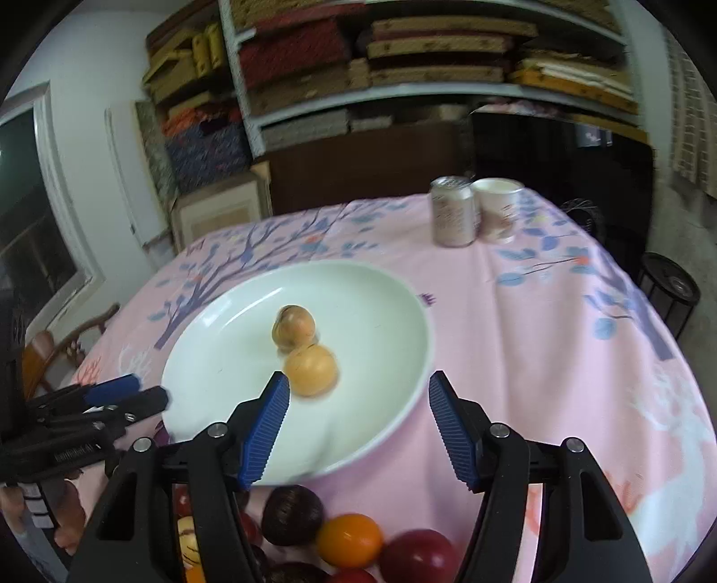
Input: how far away is the spot at [389, 537] from the camera in this shot
(A) 7 cm (B) 23 cm (C) 12 cm
Output: C
Input: Could you check which is nearer to the camera, the spot at [207, 167] or the spot at [482, 340]?
(A) the spot at [482, 340] (B) the spot at [207, 167]
Output: A
Input: How far are the spot at [145, 158] and the spot at [389, 537] from each other?
(A) 492 cm (B) 175 cm (C) 293 cm (D) 823 cm
Output: B
Input: Next, the distance between the spot at [133, 402] and the spot at [482, 340].
(A) 28 cm (B) 56 cm
Output: A
Input: What's the distance from my viewpoint to the spot at [133, 402]?
(A) 8 cm (B) 12 cm (C) 19 cm
Output: B
Input: What's the distance from my viewpoint to the spot at [396, 358]?
(A) 32 cm (B) 23 cm
Output: B
Input: Does the spot at [145, 158] or the spot at [449, 291] sit farther from the camera?
(A) the spot at [145, 158] (B) the spot at [449, 291]
Output: A
Input: Measure the spot at [207, 167] to the spot at [449, 291], straight line.
(A) 147 cm (B) 711 cm (C) 323 cm (D) 1565 cm
Output: A
